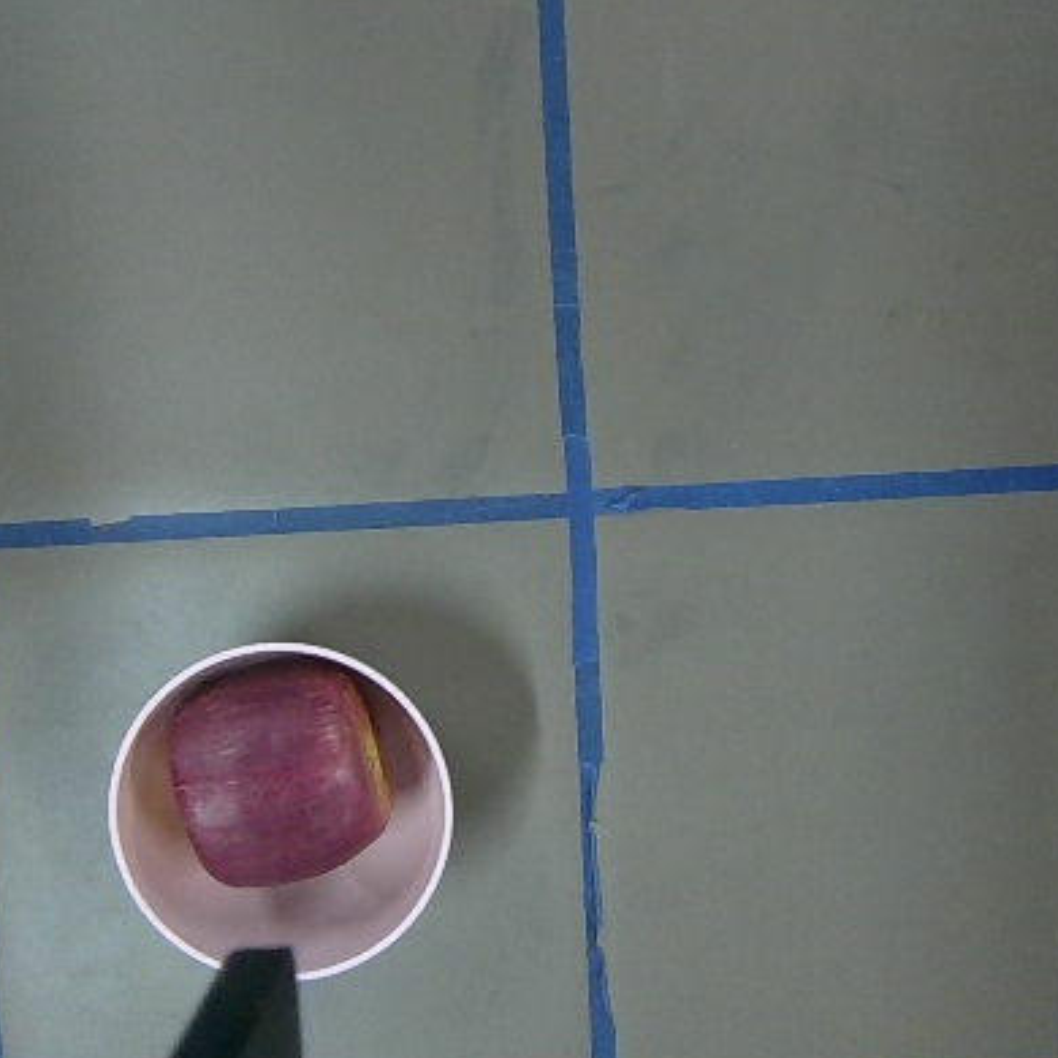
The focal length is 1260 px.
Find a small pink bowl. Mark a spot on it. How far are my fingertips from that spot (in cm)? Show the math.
Where the fingertips would meet: at (674, 970), depth ≈ 16.0 cm
Small pink bowl: at (337, 918), depth ≈ 46.8 cm
Forward = object depth - fingertip depth = 46.8 - 16.0 = 30.8 cm
Right of the fingertips ≈ -10.2 cm
Down from the fingertips ≈ 9.1 cm
Total distance = √(forward² + right² + down²) = √(30.8² + (-10.2)² + 9.1²) = 33.7 cm
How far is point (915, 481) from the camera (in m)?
0.48
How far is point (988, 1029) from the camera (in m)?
0.50
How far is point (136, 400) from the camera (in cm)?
48.4
